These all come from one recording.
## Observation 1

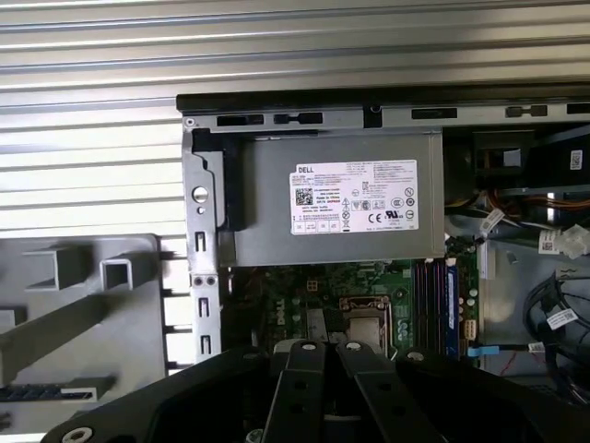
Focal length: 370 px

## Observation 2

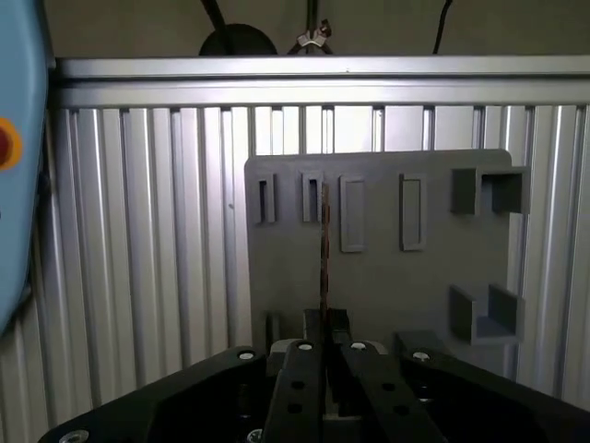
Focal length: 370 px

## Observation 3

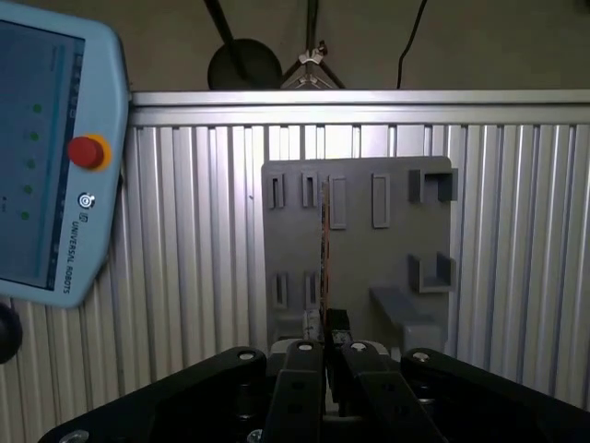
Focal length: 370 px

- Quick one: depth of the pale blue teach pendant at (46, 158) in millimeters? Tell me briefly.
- Roughly 368 millimeters from the viewpoint.
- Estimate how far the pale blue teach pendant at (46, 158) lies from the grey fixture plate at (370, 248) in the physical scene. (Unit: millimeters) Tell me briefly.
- They're about 351 millimeters apart.
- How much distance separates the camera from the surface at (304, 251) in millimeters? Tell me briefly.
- About 405 millimeters from the camera.
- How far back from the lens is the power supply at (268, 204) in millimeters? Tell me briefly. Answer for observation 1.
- The camera is 223 millimeters from the power supply at (268, 204).
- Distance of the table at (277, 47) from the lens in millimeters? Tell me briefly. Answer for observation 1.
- It's 363 millimeters away.
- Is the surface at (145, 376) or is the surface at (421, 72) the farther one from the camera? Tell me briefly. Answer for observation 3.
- I'd go with the surface at (421, 72).
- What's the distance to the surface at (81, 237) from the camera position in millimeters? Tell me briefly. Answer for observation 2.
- 295 millimeters, roughly.
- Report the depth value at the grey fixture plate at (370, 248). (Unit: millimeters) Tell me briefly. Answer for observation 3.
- Close to 404 millimeters.
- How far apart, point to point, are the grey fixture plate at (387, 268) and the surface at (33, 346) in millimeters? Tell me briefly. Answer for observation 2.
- 303 millimeters
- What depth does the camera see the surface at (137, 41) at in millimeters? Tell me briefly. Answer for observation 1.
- Roughly 364 millimeters.
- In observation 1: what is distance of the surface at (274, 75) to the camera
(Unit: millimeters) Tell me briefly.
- The surface at (274, 75) sits about 365 millimeters away.
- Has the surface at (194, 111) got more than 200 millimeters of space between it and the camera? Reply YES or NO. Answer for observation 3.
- YES.
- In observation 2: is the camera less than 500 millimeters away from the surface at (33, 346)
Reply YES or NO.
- YES.
